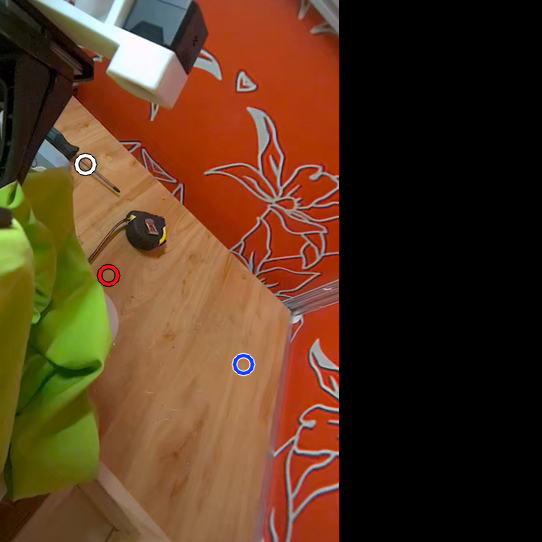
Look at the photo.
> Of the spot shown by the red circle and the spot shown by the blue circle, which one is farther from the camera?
the spot shown by the blue circle
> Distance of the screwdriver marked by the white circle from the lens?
57.9 centimeters
